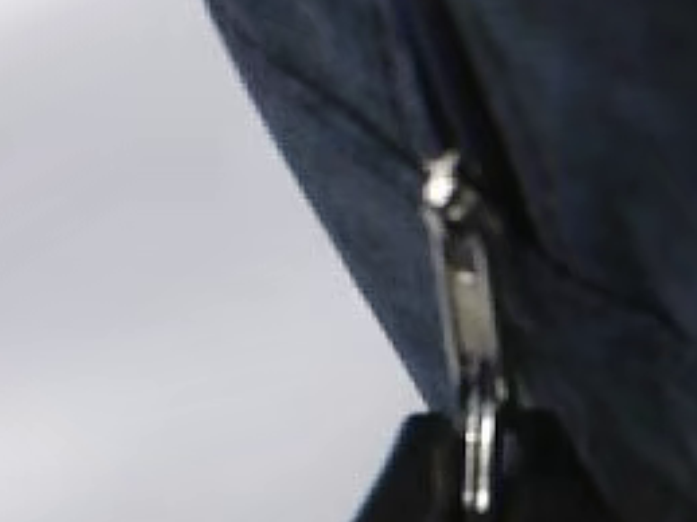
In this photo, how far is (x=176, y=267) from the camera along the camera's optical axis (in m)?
0.239

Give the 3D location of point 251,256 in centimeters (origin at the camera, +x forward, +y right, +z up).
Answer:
(23.5, -1.7, 0.1)

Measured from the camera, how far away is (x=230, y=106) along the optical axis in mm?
263

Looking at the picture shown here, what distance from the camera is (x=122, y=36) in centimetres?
29.0

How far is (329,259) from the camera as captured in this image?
22.8cm

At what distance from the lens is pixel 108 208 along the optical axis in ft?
0.837

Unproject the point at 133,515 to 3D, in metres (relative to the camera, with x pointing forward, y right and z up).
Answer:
(0.207, -0.032, -0.039)

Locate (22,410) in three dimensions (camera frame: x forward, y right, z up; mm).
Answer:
(228, -54, -25)

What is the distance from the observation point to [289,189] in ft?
0.796

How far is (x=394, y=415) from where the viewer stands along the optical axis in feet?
0.667

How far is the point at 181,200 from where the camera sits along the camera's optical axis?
0.820 ft

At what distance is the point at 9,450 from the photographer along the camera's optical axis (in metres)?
0.223
